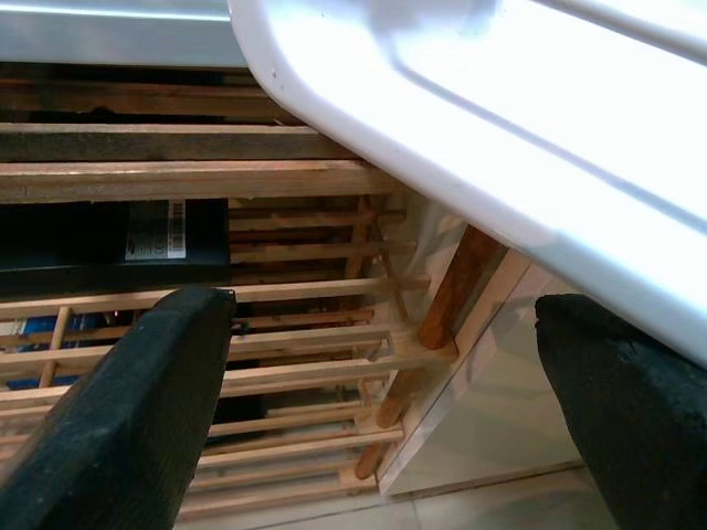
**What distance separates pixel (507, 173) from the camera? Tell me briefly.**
Approximately 0.080 m.

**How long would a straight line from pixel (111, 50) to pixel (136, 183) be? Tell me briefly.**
approx 0.071 m

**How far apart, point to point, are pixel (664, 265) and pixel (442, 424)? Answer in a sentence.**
It's about 0.412 m.

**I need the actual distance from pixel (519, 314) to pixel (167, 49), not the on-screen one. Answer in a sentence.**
It's about 0.236 m.

